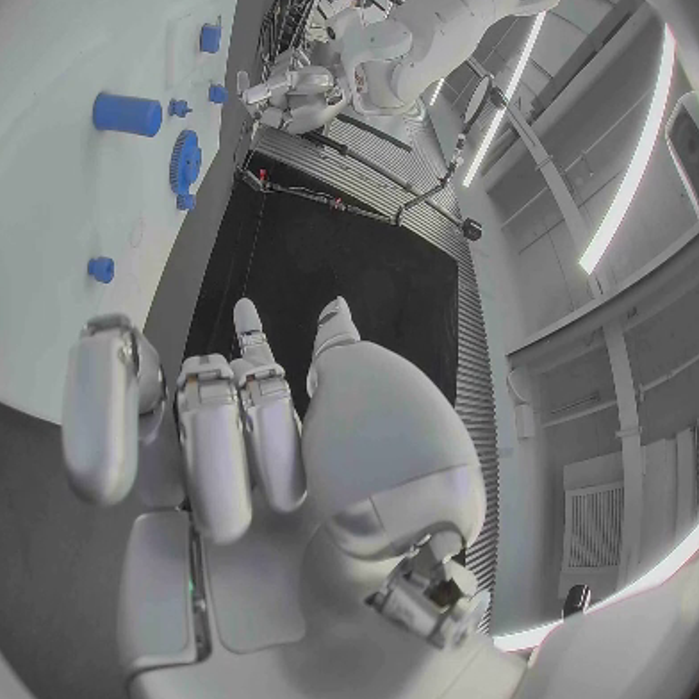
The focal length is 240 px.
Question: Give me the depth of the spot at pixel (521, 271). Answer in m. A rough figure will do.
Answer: It's 2.09m away.

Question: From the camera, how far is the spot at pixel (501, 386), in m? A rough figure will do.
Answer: I'd estimate 1.53m.

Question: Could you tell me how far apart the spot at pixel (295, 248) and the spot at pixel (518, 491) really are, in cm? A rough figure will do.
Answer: The distance is about 188cm.

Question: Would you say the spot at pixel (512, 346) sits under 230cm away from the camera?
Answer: Yes.

